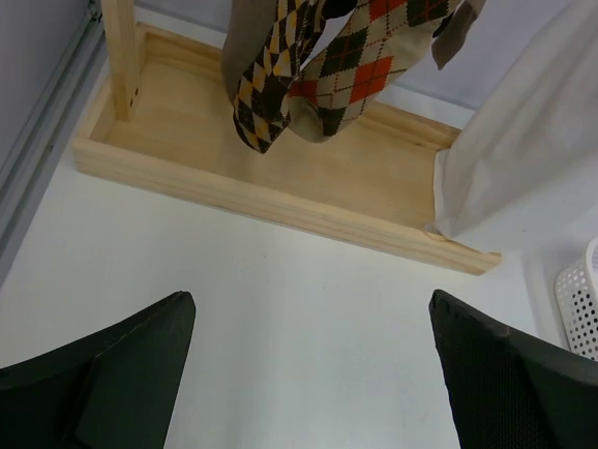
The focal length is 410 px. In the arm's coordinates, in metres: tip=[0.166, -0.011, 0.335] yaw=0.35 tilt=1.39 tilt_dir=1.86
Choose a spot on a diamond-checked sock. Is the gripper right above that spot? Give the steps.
Diamond-checked sock: pixel (384, 38)
Spot straight below the gripper: (221, 411)
Error right in the image ≈ 0.086 m
Error up in the image ≈ 0.276 m
Image right, in the arm's axes = (cos(yaw), sin(yaw)) = (cos(0.35), sin(0.35)) = (0.939, 0.343)
Image up, in the arm's axes = (-sin(yaw), cos(yaw)) = (-0.343, 0.939)
Move = error right × image right + error up × image up = 0.086 × (0.939, 0.343) + 0.276 × (-0.343, 0.939) = (-0.014, 0.289) m
Target = tip + move = (0.166, -0.011) + (-0.014, 0.289) = (0.152, 0.278) m
Length of the move = √((-0.014)² + 0.289²) = 0.289 m
Lined up (within 0.02 m)? 0.289 ≥ 0.02, so no
